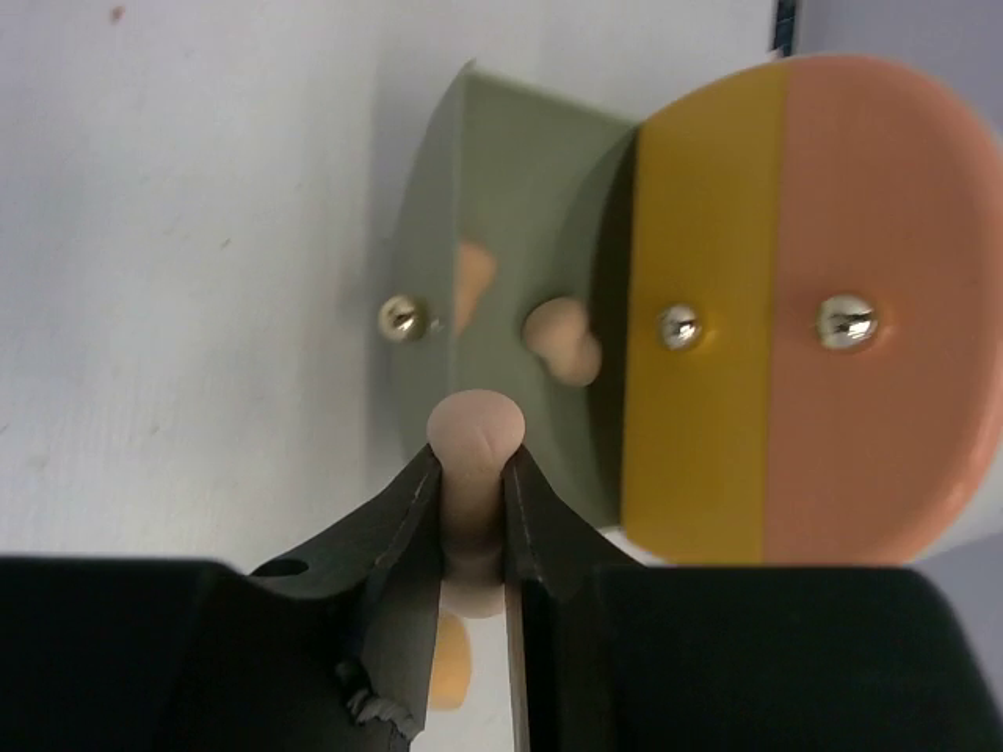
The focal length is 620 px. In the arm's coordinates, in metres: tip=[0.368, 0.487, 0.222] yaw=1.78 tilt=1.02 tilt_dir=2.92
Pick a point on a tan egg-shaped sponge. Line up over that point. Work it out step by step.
Tan egg-shaped sponge: pixel (475, 423)
Going straight down, the gripper lands at: (270, 412)
Gap right in the picture ≈ -0.011 m (measured parallel to the ground, though from here the point appears right of the landing spot)
Gap up in the picture ≈ 0.009 m
Picture right, in the arm's axes = (cos(yaw), sin(yaw)) = (cos(1.78), sin(1.78)) = (-0.208, 0.978)
Picture up, in the arm's axes = (-sin(yaw), cos(yaw)) = (-0.978, -0.208)
Move = gap right * picture right + gap up * picture up = -0.011 * (-0.208, 0.978) + 0.009 * (-0.978, -0.208) = (-0.007, -0.013) m
Target = tip + move = (0.368, 0.487) + (-0.007, -0.013) = (0.361, 0.474) m
Distance to move = sqrt((-0.007)^2 + (-0.013)^2) = 0.015 m
Lined up before moving (within 0.02 m)? 0.015 < 0.02, so yes
